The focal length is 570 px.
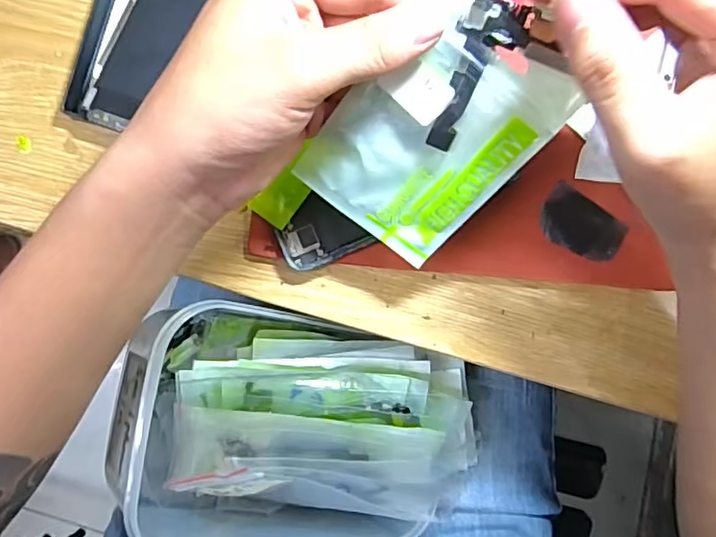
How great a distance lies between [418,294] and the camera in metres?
0.34

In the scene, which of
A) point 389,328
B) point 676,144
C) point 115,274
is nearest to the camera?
point 676,144

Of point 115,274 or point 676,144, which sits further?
point 115,274

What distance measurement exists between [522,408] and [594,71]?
296 mm

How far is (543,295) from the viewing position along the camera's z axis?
0.34m

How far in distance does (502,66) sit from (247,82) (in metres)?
0.11

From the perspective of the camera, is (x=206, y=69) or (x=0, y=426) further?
(x=0, y=426)

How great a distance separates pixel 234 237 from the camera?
0.35m

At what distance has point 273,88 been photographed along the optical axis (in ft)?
0.68

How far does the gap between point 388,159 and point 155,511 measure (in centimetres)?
27.5

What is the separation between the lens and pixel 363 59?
0.724 ft

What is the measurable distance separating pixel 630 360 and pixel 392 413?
14.4cm

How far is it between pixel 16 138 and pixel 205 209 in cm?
19.9

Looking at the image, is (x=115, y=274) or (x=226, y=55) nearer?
(x=226, y=55)

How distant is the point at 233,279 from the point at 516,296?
0.558 ft

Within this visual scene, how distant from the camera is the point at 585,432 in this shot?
3.607 feet

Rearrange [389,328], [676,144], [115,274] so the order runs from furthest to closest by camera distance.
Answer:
1. [389,328]
2. [115,274]
3. [676,144]

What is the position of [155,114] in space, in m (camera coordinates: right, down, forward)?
(-0.075, -0.057, 0.211)

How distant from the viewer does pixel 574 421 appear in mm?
1108

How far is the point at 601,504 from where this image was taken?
107.3cm

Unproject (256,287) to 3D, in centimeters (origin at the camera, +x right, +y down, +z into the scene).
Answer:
(-6.1, 1.1, 34.5)

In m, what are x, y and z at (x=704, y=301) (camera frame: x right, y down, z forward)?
(0.148, 0.014, 0.246)

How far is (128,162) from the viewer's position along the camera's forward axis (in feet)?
0.71
